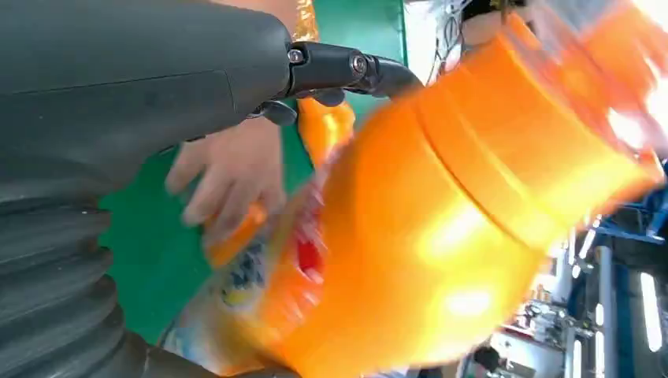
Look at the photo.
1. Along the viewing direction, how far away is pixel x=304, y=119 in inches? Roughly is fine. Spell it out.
Seventeen inches.
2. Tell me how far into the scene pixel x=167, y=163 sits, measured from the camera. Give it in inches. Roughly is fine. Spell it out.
Twelve inches.
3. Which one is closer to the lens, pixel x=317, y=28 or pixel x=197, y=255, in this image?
Pixel x=197, y=255.
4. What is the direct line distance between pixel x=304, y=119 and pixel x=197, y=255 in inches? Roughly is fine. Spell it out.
Eight inches.
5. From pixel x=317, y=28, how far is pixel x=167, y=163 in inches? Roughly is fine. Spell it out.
Eleven inches.
